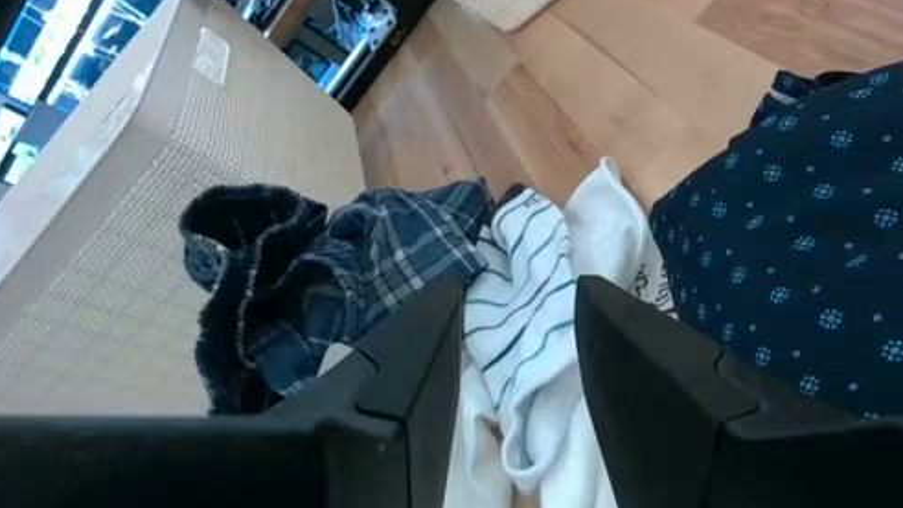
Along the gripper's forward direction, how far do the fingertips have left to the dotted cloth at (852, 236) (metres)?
Close to 0.036 metres.
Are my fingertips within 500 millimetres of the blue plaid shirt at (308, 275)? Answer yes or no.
yes
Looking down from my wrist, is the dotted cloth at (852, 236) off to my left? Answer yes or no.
no
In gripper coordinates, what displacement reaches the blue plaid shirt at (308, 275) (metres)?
Shift 0.091 metres to the left, 0.082 metres down and 0.170 metres forward.
